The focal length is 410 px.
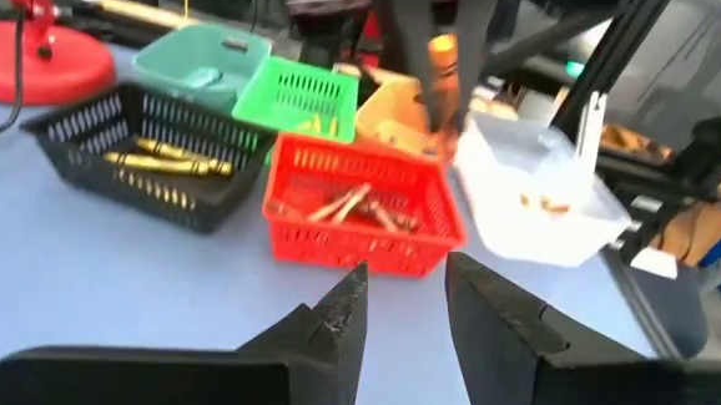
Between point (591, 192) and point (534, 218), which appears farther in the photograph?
point (591, 192)

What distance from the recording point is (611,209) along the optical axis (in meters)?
0.39

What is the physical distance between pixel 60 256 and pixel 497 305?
0.991 feet

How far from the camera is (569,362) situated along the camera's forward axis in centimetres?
5.3

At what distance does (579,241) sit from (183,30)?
0.48m

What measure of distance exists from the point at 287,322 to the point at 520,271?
360 mm

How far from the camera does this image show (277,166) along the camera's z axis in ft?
1.06

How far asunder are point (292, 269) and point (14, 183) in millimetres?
223

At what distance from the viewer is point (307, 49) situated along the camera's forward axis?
53.4 cm

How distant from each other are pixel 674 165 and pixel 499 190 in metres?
0.46

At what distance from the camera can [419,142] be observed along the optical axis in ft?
1.67

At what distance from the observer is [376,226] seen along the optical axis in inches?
14.65

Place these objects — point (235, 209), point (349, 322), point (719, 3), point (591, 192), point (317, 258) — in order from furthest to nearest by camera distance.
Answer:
1. point (719, 3)
2. point (591, 192)
3. point (235, 209)
4. point (317, 258)
5. point (349, 322)

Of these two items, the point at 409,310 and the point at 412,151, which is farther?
the point at 412,151

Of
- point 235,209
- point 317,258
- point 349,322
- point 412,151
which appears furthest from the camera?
point 412,151

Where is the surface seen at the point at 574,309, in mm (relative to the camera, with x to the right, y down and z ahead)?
(193, 97, 362)

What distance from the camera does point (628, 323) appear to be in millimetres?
366

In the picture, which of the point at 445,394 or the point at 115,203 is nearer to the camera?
the point at 445,394

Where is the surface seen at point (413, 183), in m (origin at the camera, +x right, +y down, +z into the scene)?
(0.051, -0.018, 0.391)

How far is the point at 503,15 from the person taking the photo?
19.5cm

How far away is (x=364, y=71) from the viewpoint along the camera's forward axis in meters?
0.58

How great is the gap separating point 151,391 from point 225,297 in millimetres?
259

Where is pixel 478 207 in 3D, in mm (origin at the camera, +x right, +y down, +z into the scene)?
(122, 5, 418)
